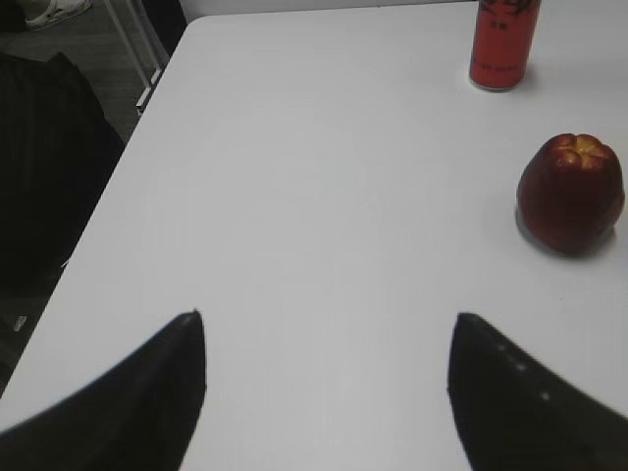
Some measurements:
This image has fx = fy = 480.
deeper of the spot at pixel (x=69, y=354) and the spot at pixel (x=256, y=171): The spot at pixel (x=256, y=171)
line length the red fruit located at (x=571, y=194) to the spot at pixel (x=308, y=267): 19.3 centimeters
d(the spot at pixel (x=174, y=133), the spot at pixel (x=219, y=152)): 6.0 centimeters
farther one between the red fruit located at (x=571, y=194) and the spot at pixel (x=219, y=152): The spot at pixel (x=219, y=152)
the spot at pixel (x=180, y=255) z-depth: 40.0 centimeters
3D distance between the spot at pixel (x=69, y=354) and the spot at pixel (x=256, y=171): 21.4 centimeters
more distant of the spot at pixel (x=308, y=267) / the spot at pixel (x=174, y=133): The spot at pixel (x=174, y=133)
